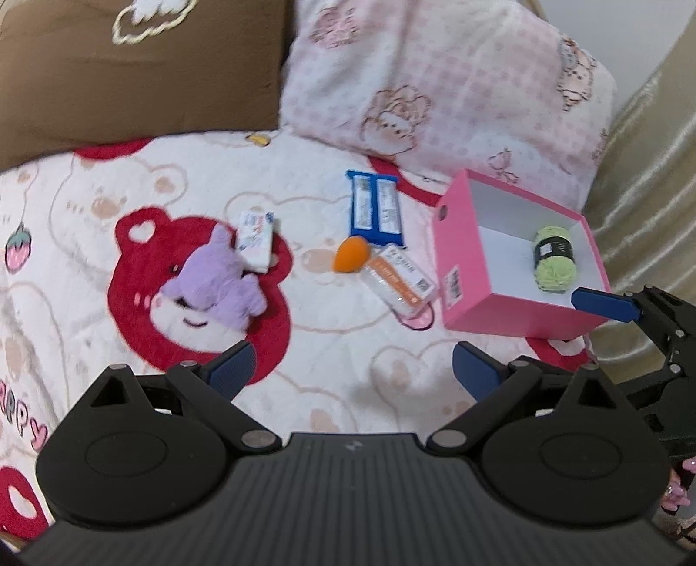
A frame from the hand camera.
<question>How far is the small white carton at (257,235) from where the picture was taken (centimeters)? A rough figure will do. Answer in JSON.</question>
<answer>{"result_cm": 38}</answer>
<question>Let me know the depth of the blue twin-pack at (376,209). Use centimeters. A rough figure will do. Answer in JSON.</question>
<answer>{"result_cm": 45}</answer>
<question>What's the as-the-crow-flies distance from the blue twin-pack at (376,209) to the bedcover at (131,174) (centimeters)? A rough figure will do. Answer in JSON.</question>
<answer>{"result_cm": 37}</answer>
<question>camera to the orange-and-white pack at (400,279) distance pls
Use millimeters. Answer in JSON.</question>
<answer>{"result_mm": 398}</answer>
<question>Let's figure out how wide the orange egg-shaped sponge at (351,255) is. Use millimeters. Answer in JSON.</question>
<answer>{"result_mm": 54}</answer>
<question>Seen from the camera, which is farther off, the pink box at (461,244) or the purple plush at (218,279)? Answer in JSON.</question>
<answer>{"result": "pink box"}</answer>
